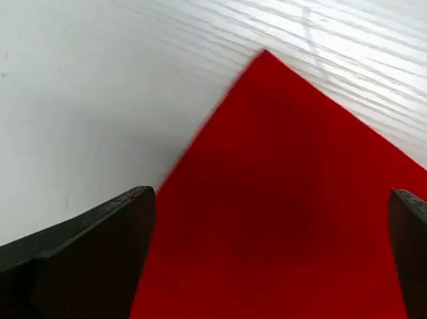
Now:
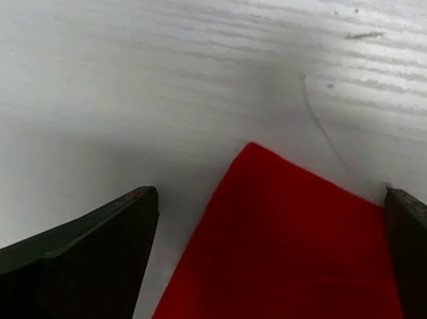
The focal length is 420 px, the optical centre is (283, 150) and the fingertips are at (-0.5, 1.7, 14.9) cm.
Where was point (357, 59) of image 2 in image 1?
[344, 5]
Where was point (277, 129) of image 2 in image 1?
[284, 44]
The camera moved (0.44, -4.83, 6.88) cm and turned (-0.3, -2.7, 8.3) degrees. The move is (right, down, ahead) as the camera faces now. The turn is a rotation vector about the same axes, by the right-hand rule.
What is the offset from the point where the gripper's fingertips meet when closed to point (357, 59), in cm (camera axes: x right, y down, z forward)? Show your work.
In image 1: (344, 5)
Lens distortion: small
Corrected for the turn = (344, 5) rotated by (0.3, 2.7, -8.3) degrees = (342, -7)
Shift in y = -7 - 59 = -66 px
Pixels from centre = -7 - 150 = -157 px
Depth = (focal length · move down - pixels from centre · move ahead) / shift = (420 · (-4.83) - (-157) · 6.88) / (-66) = (-2028.6 - (-1080.16)) / (-66) = -948.44 / (-66) = 14.4 cm
Right of the camera = (x - centre x) · depth / focal length = (357 - 283) · 14.4 / 420 = 2.5 cm
Down from the camera = (y - centre y) · depth / focal length = (59 - 150) · 14.4 / 420 = -3.1 cm
From the fingertips = (right, down, depth) - fingertips = (2.5, -3.1, 14.4) - (-0.5, 1.7, 14.9) = (3.0, -4.8, -0.5) cm
Between the fingers? no
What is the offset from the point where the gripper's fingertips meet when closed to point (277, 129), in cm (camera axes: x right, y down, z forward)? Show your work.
In image 1: (284, 44)
Lens distortion: small
Corrected for the turn = (284, 44) rotated by (0.3, 2.7, -8.3) degrees = (288, 41)
Shift in y = 41 - 129 = -88 px
Pixels from centre = 41 - 150 = -109 px
Depth = (focal length · move down - pixels from centre · move ahead) / shift = (420 · (-4.83) - (-109) · 6.88) / (-88) = (-2028.6 - (-749.92)) / (-88) = -1278.68 / (-88) = 14.5 cm
Right of the camera = (x - centre x) · depth / focal length = (277 - 283) · 14.5 / 420 = -0.2 cm
Down from the camera = (y - centre y) · depth / focal length = (129 - 150) · 14.5 / 420 = -0.7 cm
From the fingertips = (right, down, depth) - fingertips = (-0.2, -0.7, 14.5) - (-0.5, 1.7, 14.9) = (0.3, -2.4, -0.4) cm
Between the fingers? no
